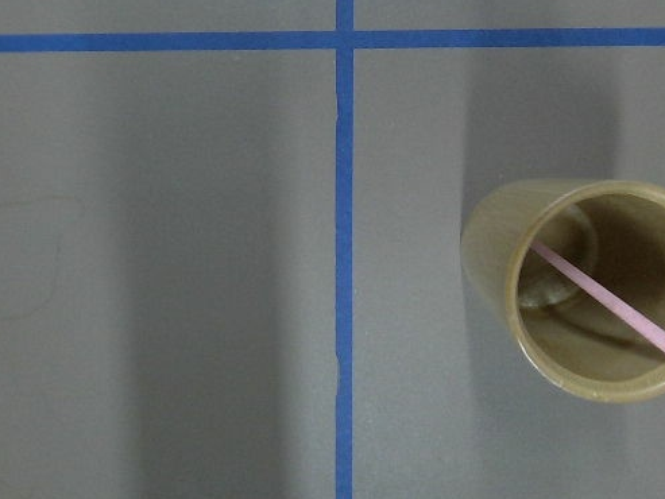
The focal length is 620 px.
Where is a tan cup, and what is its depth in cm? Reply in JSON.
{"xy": [638, 238], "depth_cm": 29.0}
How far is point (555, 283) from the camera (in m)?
0.35
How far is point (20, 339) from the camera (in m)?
0.37
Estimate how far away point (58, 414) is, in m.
0.37
